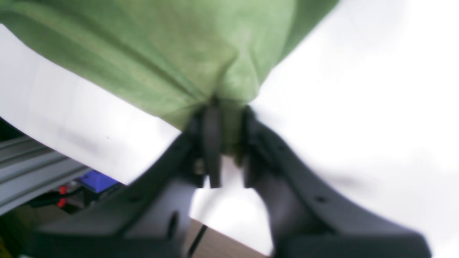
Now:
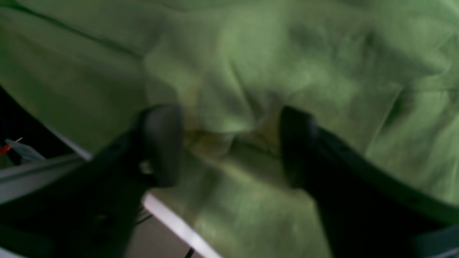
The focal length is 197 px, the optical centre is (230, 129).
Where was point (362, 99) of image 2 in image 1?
out of view
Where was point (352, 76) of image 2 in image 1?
out of view
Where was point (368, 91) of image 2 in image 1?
out of view
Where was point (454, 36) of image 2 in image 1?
out of view
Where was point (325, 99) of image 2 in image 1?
out of view
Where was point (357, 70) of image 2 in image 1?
out of view
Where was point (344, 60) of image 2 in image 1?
out of view
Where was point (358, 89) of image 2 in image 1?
out of view
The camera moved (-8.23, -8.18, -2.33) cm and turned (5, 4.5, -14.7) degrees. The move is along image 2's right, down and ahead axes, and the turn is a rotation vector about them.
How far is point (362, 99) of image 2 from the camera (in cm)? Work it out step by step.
Match in image 1: out of view, so can't triangulate
Depth by eye: about 12.6 cm
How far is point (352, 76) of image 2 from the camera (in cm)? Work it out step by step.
Match in image 1: out of view, so can't triangulate
Depth by eye: about 12.6 cm
